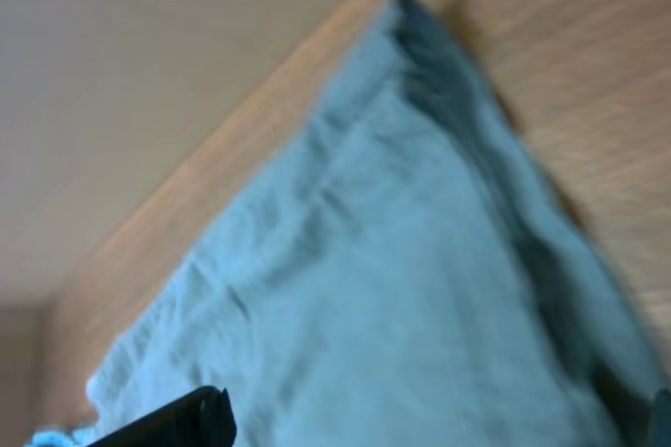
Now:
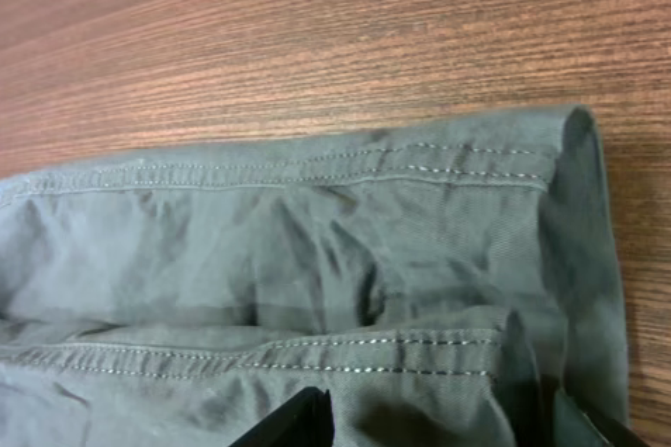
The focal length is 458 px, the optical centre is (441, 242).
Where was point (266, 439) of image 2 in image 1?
on the gripper
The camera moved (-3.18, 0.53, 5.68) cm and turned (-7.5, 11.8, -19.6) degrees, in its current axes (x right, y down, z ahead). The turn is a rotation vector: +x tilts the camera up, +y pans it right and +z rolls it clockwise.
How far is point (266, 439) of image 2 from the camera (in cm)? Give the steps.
Match in image 1: it moves with the camera, so can't triangulate
Depth by eye ≈ 6.8 cm
